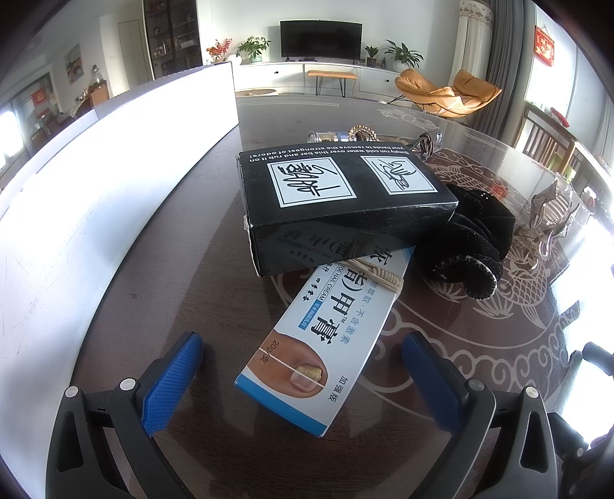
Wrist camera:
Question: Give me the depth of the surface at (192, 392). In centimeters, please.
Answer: 9.5cm.

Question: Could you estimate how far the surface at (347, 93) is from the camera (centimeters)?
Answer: 200.6cm.

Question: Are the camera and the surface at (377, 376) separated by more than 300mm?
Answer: No.

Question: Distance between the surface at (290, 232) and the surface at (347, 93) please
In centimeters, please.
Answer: 267.8cm.

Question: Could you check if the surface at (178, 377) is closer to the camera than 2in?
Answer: No.

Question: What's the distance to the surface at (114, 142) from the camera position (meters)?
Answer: 0.106m.

